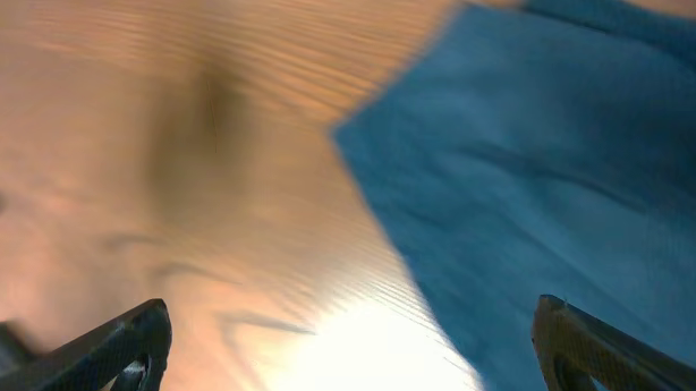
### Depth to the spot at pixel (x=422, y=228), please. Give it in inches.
11.8 in

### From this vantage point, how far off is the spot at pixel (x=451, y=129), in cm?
30.4 cm

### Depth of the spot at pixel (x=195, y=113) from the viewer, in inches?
17.0 in

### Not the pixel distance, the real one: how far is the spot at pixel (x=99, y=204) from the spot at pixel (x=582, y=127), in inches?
21.3 in

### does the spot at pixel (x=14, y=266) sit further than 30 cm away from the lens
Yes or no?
yes

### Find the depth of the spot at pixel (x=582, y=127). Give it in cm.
26.4 cm

